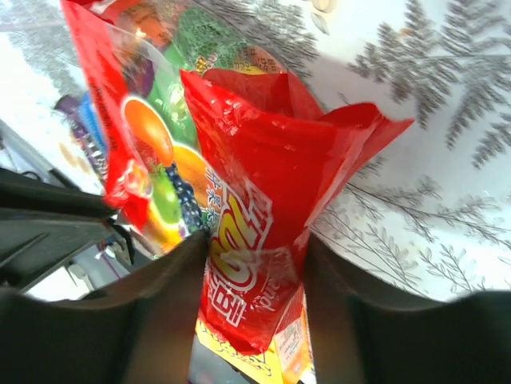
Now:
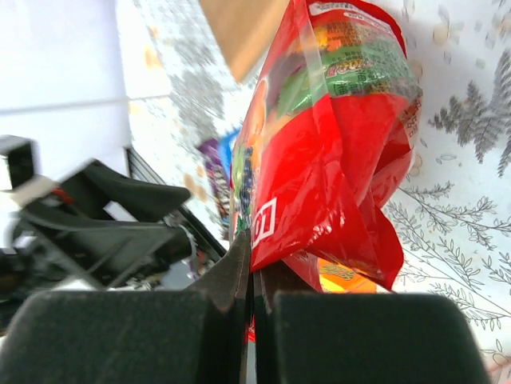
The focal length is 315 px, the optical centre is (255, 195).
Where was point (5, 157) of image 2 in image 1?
out of view
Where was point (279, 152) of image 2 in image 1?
moved
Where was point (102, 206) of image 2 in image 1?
out of view
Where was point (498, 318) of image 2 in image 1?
hidden
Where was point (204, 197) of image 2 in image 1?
[87, 169]
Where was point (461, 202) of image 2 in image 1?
[395, 181]
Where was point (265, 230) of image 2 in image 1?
moved
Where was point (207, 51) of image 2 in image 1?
out of view
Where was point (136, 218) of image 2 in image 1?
out of view
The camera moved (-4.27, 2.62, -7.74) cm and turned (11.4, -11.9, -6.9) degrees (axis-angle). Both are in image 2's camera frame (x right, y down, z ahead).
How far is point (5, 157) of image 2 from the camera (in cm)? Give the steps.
In image 1: out of view, so can't triangulate
Depth ≈ 26.2 cm
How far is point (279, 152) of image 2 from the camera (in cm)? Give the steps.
In image 1: it moved, so can't triangulate
Depth ≈ 10.9 cm
